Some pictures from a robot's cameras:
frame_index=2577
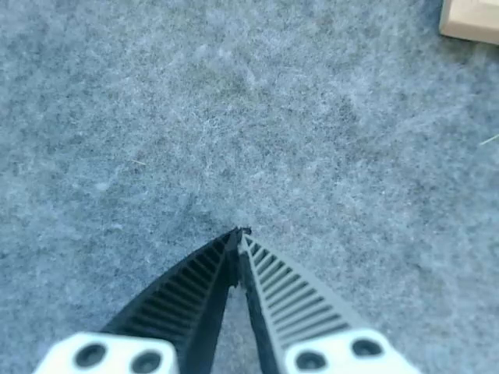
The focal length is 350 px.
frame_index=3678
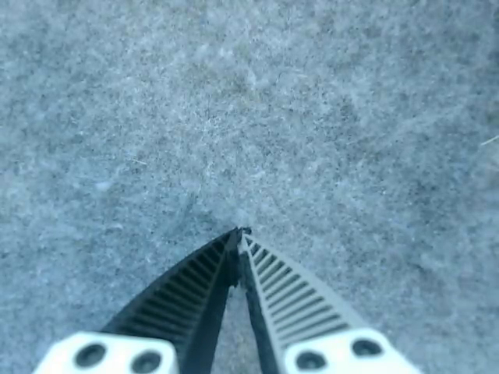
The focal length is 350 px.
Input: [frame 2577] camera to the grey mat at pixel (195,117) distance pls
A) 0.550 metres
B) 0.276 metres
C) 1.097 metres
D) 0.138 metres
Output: D) 0.138 metres
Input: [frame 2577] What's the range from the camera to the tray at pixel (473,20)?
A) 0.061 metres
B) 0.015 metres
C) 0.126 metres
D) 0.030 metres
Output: C) 0.126 metres
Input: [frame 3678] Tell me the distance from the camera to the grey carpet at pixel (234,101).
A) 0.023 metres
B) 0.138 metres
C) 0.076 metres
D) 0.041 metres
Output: B) 0.138 metres
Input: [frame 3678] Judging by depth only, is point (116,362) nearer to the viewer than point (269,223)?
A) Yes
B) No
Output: A) Yes
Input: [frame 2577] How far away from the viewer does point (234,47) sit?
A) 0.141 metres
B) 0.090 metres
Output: A) 0.141 metres
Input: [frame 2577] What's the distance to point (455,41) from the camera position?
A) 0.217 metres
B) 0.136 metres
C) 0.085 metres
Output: B) 0.136 metres
